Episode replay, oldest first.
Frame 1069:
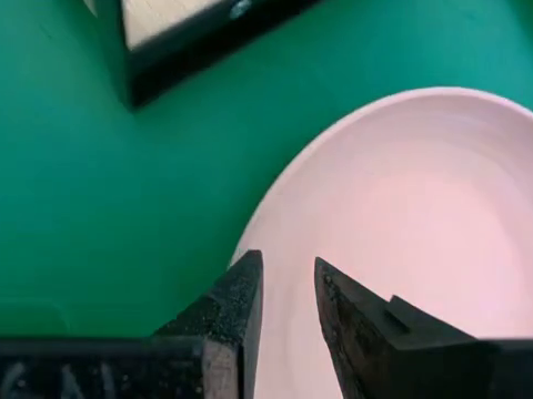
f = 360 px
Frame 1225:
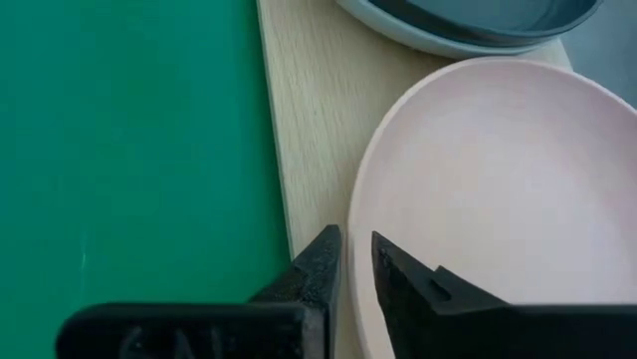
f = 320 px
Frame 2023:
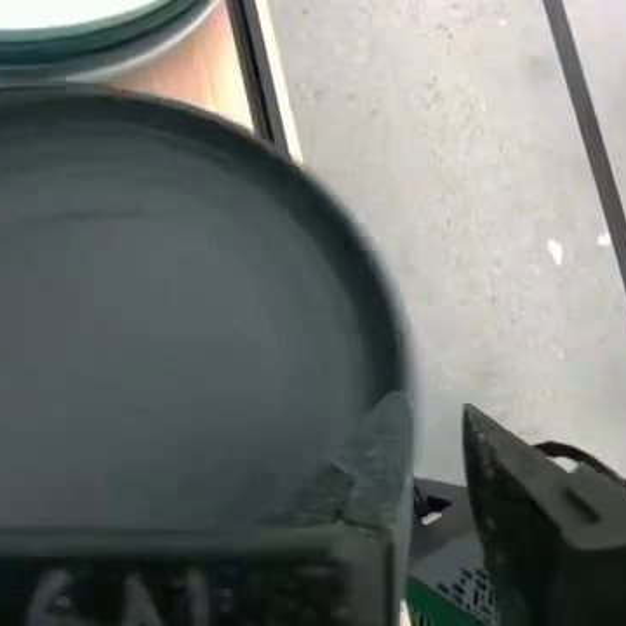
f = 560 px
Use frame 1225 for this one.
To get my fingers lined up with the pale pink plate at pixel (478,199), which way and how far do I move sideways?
I need to move sideways to line up with the pale pink plate at pixel (478,199), and the move is 2.7 in to the right.
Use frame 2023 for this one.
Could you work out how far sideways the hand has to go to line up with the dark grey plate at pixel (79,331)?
The left/right displacement of the dark grey plate at pixel (79,331) relative to the tool tip is 4.7 in to the left.
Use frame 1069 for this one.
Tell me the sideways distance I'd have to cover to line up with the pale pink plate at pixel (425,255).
In the left-right direction, the pale pink plate at pixel (425,255) is displaced from the claw by 2.4 in to the right.
